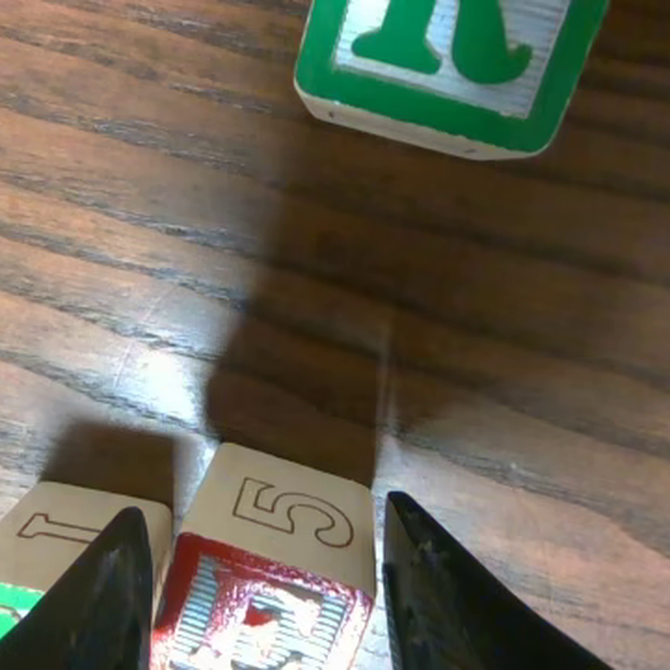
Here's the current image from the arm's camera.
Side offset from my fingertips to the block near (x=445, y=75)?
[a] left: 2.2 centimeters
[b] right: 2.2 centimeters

b

